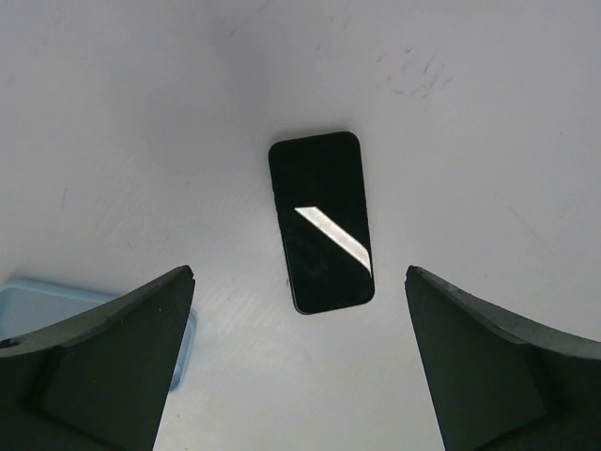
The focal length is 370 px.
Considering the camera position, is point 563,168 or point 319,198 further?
point 563,168

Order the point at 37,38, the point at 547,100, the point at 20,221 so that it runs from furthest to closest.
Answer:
the point at 547,100 > the point at 20,221 > the point at 37,38

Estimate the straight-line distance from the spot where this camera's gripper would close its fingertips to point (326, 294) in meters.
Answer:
0.166

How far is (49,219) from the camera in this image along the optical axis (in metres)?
0.276

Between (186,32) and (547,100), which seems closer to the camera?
(186,32)

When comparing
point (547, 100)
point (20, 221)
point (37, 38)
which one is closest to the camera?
point (37, 38)

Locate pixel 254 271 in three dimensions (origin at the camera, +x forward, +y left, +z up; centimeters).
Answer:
(30.3, 4.0, -3.3)

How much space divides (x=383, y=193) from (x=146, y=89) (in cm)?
19.5

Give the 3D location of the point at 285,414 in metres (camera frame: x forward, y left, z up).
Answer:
(0.340, 0.016, -0.170)

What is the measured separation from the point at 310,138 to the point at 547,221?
0.745 ft

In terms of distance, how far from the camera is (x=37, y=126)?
0.260m

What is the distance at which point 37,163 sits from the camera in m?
0.266

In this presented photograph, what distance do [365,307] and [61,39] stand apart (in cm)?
30.5

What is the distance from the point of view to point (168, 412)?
0.325 meters

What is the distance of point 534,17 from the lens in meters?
0.283

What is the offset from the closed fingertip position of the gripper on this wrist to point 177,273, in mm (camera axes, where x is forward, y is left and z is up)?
(-15, 44, 2)

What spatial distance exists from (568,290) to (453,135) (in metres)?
0.194

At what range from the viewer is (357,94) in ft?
0.919

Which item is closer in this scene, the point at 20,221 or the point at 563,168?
the point at 20,221

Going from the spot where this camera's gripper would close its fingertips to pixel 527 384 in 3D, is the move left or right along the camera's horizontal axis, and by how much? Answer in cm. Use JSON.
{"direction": "right", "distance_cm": 4.5}

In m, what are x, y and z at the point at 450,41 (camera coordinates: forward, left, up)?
(0.279, -0.113, 0.145)

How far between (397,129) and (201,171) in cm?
15.6

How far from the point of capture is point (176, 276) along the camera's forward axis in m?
0.131

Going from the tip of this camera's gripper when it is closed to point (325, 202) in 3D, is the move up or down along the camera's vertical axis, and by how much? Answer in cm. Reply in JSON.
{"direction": "up", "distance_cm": 4.0}

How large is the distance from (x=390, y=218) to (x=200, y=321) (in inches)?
7.11

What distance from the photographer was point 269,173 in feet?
0.937

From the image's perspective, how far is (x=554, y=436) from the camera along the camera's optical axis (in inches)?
2.59
